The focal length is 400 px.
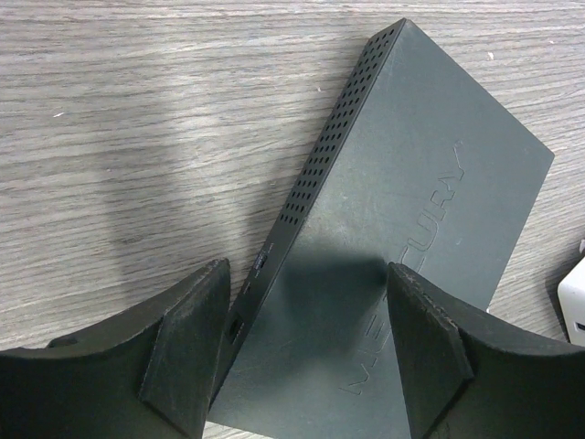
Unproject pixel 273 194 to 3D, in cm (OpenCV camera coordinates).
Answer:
(-0.7, -1.0, 15.6)

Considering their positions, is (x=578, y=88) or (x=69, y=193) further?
(x=578, y=88)

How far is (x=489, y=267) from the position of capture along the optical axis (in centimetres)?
16.1

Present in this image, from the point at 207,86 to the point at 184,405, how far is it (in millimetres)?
104

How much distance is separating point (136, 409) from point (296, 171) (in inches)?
4.17

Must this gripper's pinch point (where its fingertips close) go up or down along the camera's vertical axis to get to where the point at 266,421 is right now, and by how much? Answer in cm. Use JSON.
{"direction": "down", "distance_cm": 5.1}

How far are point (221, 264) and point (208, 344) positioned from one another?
29 mm

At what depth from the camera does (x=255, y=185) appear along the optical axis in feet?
0.503

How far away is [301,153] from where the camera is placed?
0.159 metres

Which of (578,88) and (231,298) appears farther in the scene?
(578,88)

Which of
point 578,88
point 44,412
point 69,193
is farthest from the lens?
point 578,88

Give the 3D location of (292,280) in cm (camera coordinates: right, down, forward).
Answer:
(0.0, 2.0, 13.4)

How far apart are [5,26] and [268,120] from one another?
0.279 feet

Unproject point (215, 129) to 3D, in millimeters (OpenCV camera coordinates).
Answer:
(-28, -33, 146)

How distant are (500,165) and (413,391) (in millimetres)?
100

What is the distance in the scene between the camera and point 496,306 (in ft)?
0.681

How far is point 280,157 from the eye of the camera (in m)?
0.156

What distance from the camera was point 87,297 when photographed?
0.137 metres

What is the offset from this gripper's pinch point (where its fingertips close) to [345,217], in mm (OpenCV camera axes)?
(13, -20, -12)

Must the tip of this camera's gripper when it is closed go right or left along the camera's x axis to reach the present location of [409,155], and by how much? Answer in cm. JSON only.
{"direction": "right", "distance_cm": 3.7}

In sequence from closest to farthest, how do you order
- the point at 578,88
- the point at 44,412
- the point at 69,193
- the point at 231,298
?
the point at 44,412
the point at 69,193
the point at 231,298
the point at 578,88

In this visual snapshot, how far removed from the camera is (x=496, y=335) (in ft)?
0.243

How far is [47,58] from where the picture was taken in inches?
4.97

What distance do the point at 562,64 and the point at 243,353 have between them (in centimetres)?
22.1

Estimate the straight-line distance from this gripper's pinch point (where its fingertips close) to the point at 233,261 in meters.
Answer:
0.029

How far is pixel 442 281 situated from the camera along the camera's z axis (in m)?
0.151

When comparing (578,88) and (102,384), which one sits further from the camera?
(578,88)
